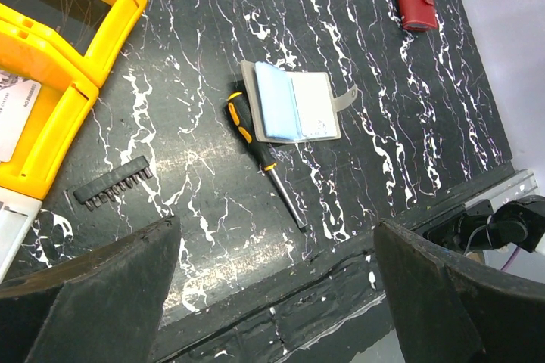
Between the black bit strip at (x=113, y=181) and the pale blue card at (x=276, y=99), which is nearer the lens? the black bit strip
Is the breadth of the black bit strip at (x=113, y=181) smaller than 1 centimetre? nope
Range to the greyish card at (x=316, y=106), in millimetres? 467 millimetres
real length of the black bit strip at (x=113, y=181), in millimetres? 77 millimetres
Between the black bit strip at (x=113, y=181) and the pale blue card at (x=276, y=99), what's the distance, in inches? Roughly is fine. 8 inches
